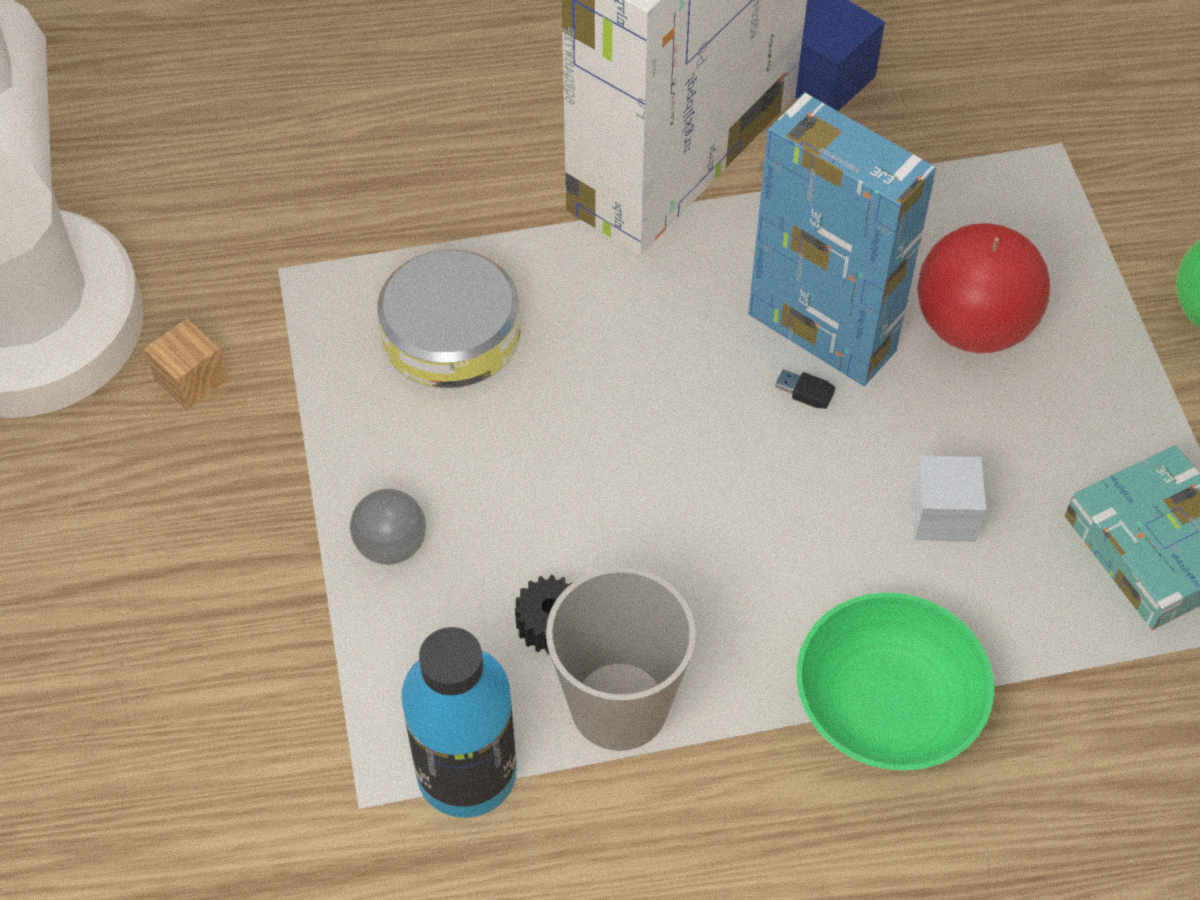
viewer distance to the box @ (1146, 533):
42.5 inches
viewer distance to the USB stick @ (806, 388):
45.5 inches
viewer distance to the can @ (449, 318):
45.3 inches
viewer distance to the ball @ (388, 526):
42.0 inches
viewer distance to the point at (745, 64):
47.1 inches
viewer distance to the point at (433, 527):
43.8 inches
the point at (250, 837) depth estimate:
39.8 inches
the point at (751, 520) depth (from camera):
43.9 inches
